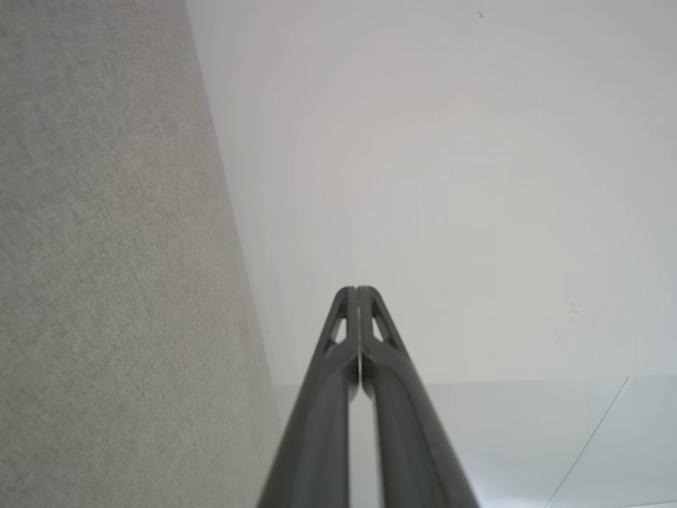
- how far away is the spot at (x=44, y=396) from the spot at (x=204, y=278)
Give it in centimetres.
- approximately 15.5 cm
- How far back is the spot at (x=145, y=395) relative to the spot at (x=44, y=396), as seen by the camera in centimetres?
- approximately 6.8 cm
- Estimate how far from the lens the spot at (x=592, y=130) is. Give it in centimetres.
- approximately 44.9 cm
